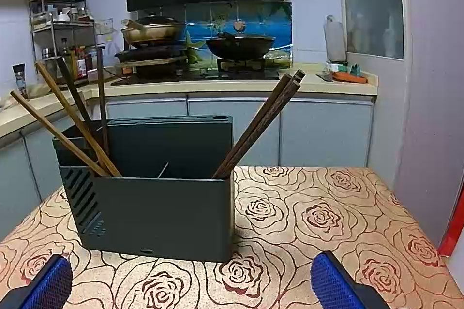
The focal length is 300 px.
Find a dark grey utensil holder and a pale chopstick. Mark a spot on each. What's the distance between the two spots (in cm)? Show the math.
Dark grey utensil holder: at (165, 207), depth ≈ 33.1 cm
Pale chopstick: at (44, 122), depth ≈ 29.0 cm
Offset across the image ≈ 15.9 cm
Depth offset = 33.1 - 29.0 = 4.1 cm
Straight-line distance = sqrt(offset across the image^2 + depth offset^2) = sqrt(15.9^2 + 4.1^2) = 16.4 cm
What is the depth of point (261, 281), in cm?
31.7
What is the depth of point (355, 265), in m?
0.32
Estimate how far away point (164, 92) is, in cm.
116.2
